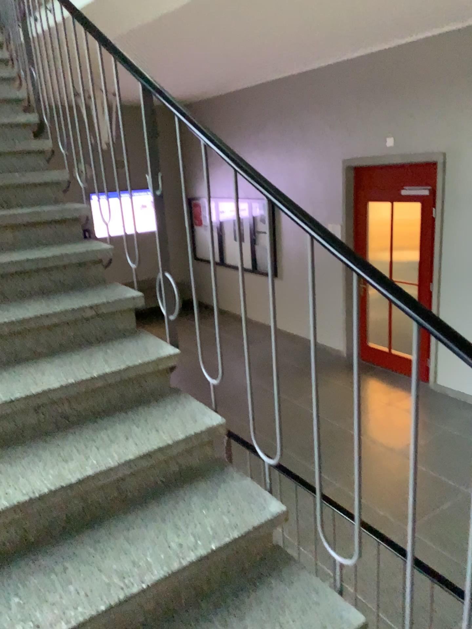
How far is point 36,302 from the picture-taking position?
2066 mm

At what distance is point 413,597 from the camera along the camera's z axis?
9.15 ft

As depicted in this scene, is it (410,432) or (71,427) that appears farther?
(71,427)

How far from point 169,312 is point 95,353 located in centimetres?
31

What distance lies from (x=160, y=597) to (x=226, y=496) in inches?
13.6

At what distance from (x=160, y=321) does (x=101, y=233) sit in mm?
425

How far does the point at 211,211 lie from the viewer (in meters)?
1.55

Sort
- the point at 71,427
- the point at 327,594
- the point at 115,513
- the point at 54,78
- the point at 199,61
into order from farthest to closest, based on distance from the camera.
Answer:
the point at 199,61
the point at 54,78
the point at 71,427
the point at 115,513
the point at 327,594

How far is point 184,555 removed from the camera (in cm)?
135

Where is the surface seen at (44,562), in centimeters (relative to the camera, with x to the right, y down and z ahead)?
(-49, 66, 134)

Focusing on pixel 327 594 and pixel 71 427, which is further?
pixel 71 427

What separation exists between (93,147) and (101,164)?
105 millimetres

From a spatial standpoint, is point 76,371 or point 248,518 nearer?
point 248,518

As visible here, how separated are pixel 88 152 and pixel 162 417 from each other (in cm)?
130

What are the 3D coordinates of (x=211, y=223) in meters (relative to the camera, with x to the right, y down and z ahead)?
(-0.07, -0.25, 1.56)

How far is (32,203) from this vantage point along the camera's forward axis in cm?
254

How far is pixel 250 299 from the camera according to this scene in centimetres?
150

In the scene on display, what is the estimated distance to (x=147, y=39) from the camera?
4.05 m

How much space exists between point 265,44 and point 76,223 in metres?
3.07

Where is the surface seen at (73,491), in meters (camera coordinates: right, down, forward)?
(-0.44, 0.50, 1.43)

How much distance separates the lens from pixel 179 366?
199cm

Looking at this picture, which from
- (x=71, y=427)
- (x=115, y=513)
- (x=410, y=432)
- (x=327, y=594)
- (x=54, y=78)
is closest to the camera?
(x=410, y=432)

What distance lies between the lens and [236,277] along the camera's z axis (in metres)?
1.52
